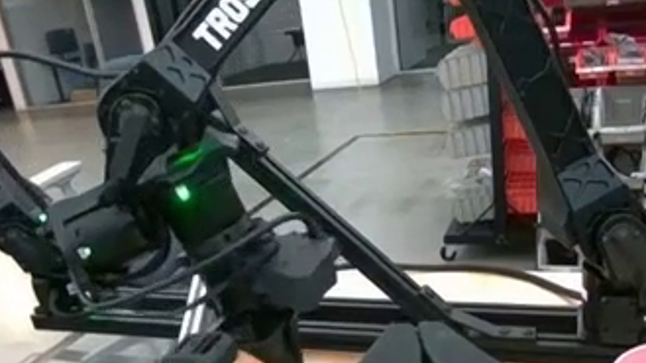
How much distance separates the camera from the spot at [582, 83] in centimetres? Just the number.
201.0
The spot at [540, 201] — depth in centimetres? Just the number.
50.8
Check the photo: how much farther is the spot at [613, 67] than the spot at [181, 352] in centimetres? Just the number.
152.8
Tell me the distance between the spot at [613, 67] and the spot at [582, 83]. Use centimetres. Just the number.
10.2
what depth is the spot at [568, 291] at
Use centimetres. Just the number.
61.0
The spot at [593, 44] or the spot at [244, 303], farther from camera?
spot at [593, 44]
